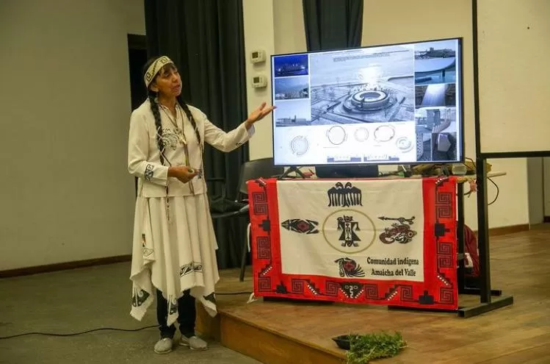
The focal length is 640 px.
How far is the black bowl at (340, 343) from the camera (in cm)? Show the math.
Edges: (332, 339), (350, 339)
True size: about 6.7 cm
Size in the image = 350 - 332 = 18 px
Depth = focal length * true size / size in the image = 640 * 6.7 / 18 = 238.2 cm
